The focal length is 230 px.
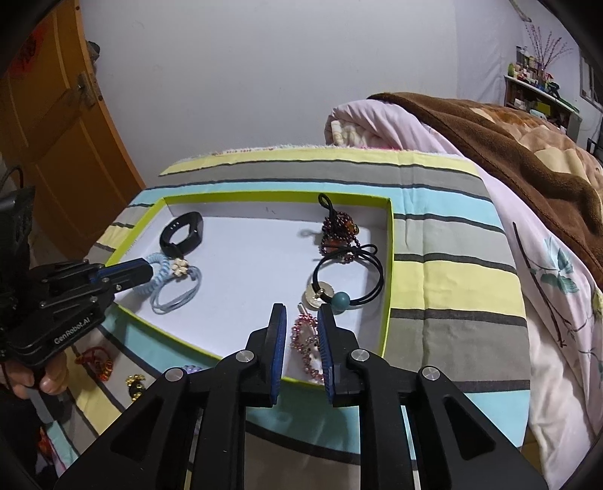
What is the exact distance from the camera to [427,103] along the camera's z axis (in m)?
0.426

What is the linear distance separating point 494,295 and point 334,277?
0.136 metres

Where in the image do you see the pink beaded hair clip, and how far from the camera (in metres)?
(305, 339), 0.143 metres

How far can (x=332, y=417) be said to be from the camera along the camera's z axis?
11.3 cm

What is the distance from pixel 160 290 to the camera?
0.200m

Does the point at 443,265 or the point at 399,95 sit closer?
the point at 443,265

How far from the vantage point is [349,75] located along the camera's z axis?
0.970 meters

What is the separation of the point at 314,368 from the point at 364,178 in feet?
0.723

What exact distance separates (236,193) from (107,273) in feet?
0.493

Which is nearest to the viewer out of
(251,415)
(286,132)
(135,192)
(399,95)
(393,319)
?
(251,415)

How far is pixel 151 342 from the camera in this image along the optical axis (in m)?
0.165

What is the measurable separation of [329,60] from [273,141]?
570 millimetres

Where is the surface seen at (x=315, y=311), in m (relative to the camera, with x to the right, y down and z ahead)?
(0.011, 0.041, 0.163)

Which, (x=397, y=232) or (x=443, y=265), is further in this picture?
(x=397, y=232)

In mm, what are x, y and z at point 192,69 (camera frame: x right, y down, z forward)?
(-534, -918, 792)

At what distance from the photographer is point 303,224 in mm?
224

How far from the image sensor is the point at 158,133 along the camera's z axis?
99.8 centimetres

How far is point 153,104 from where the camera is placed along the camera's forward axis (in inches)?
34.05
